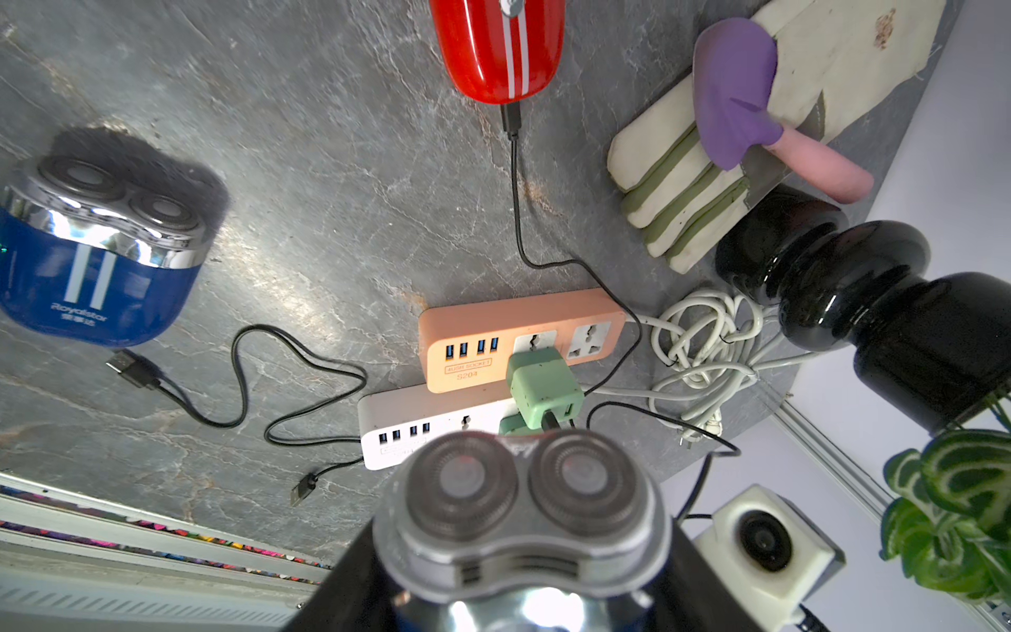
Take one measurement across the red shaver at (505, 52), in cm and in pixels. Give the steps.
Physical span ≈ 5.1 cm
Endpoints: (442, 52), (561, 52)
Span in the image = 561 − 442 = 119 px
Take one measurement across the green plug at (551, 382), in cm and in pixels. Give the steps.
Physical span ≈ 4.3 cm
Endpoints: (515, 399), (572, 373)
Span in the image = √((572 − 515)² + (399 − 373)²) = 63 px
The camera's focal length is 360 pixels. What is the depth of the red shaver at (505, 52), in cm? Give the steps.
Depth = focal length × physical span ÷ span in the image = 360 × 5.1 ÷ 119 = 15.4 cm
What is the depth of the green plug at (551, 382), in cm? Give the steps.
Depth = focal length × physical span ÷ span in the image = 360 × 4.3 ÷ 63 = 24.6 cm
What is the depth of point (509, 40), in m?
0.142
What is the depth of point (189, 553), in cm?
30.5
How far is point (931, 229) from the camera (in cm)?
38.2
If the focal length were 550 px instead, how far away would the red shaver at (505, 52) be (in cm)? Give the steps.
Depth = focal length × physical span ÷ span in the image = 550 × 5.1 ÷ 119 = 23.6 cm
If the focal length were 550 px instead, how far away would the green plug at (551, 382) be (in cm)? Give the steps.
Depth = focal length × physical span ÷ span in the image = 550 × 4.3 ÷ 63 = 37.5 cm
